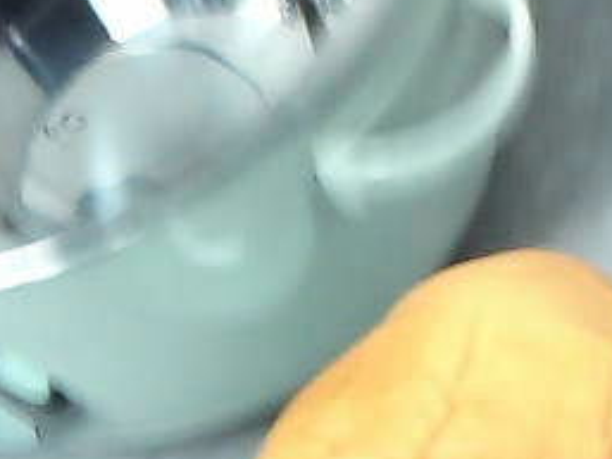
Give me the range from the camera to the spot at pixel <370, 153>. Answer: 26.5cm, roughly.
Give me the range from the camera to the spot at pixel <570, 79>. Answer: 39.8cm, roughly.
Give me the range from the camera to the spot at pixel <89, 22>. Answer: 43.4cm, roughly.
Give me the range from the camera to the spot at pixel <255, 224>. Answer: 27.2cm, roughly.
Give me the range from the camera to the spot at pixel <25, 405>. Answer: 30.4cm, roughly.
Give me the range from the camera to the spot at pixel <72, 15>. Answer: 43.4cm, roughly.
